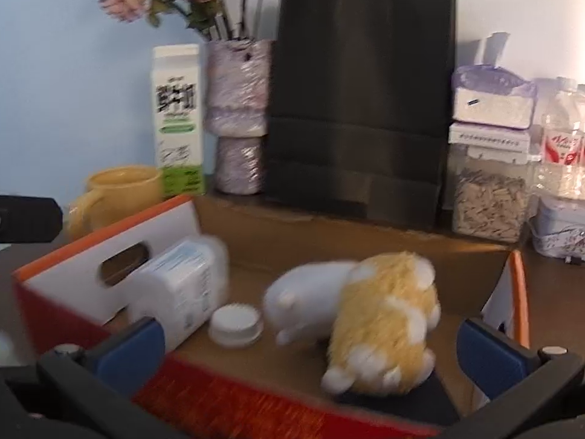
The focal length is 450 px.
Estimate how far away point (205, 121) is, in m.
0.682
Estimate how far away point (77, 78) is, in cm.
93.6
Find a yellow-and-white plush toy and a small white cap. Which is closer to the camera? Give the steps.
Yellow-and-white plush toy: pixel (389, 307), depth ≈ 24.5 cm
Small white cap: pixel (235, 323), depth ≈ 33.9 cm
Comparison: 24.5 < 33.9
Closer to the camera: yellow-and-white plush toy
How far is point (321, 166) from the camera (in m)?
0.645
